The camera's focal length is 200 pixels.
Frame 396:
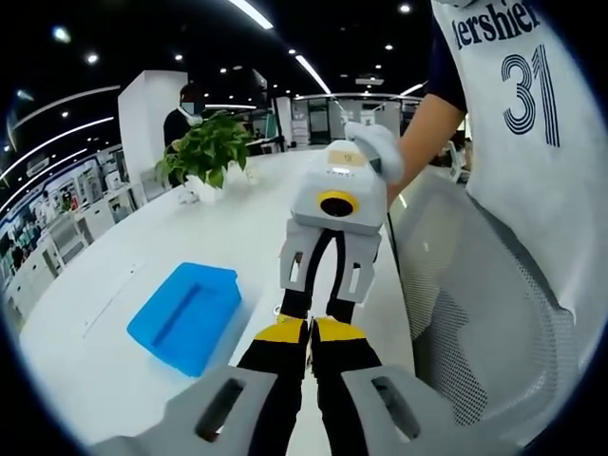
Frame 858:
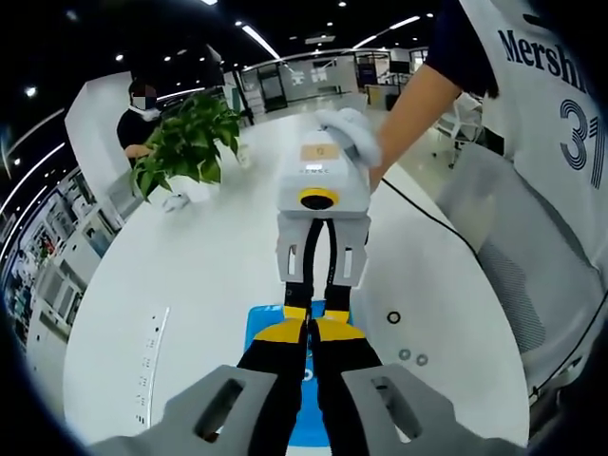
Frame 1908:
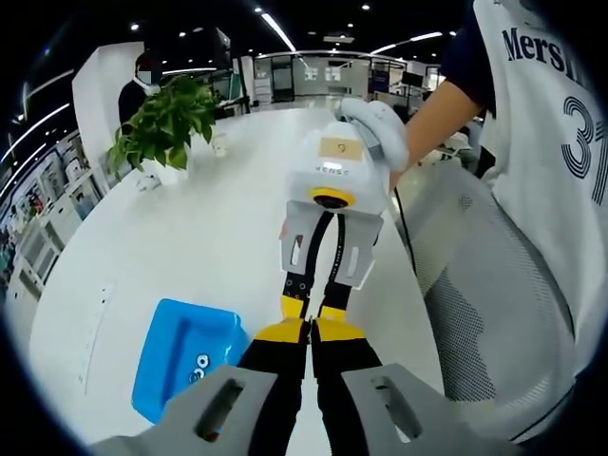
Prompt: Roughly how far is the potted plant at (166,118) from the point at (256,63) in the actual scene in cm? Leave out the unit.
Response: 649.7

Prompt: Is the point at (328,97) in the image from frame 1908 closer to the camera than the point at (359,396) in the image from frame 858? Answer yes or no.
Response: no

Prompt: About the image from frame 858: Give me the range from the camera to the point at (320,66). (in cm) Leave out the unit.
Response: 443.5

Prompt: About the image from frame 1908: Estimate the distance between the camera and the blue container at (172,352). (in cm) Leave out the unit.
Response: 18.6

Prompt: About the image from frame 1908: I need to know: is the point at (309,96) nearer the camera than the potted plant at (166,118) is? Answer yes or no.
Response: no

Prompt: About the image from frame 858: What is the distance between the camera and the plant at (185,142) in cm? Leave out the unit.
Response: 40.2

